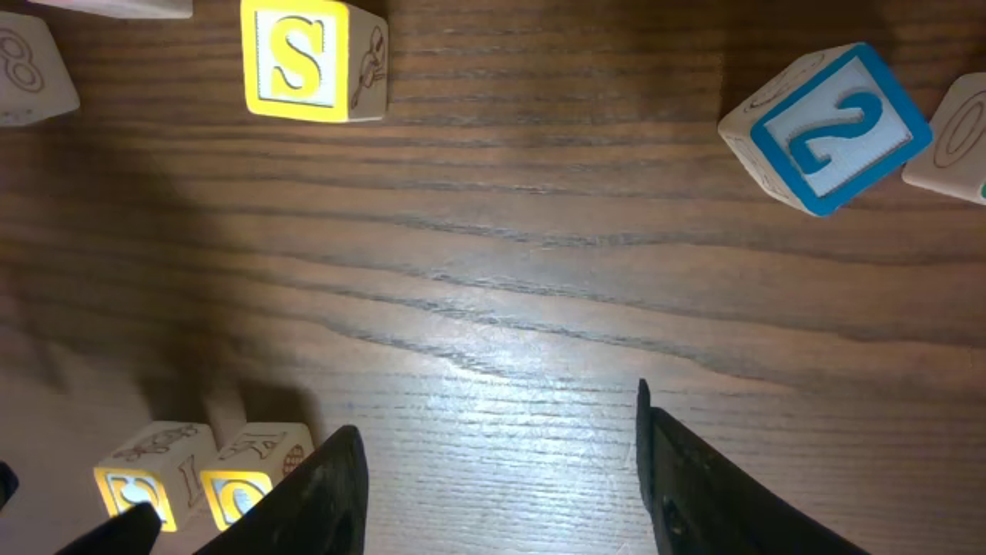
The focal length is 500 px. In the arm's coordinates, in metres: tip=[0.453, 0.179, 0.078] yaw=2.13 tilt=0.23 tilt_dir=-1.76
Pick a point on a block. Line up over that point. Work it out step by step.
Block: pixel (316, 48)
Where the gripper would land: (529, 310)
Error right in the image ≈ -0.053 m
Error up in the image ≈ 0.081 m
Image right, in the arm's axes = (cos(yaw), sin(yaw)) = (cos(2.13), sin(2.13)) = (-0.531, 0.848)
Image up, in the arm's axes = (-sin(yaw), cos(yaw)) = (-0.848, -0.531)
Move = error right × image right + error up × image up = -0.053 × (-0.531, 0.848) + 0.081 × (-0.848, -0.531) = (-0.041, -0.088) m
Goal = tip + move = (0.453, 0.179) + (-0.041, -0.088) = (0.412, 0.091) m
Length of the move = √((-0.041)² + (-0.088)²) = 0.097 m
Lined up before the move (within 0.02 m)? 0.097 ≥ 0.02, so no
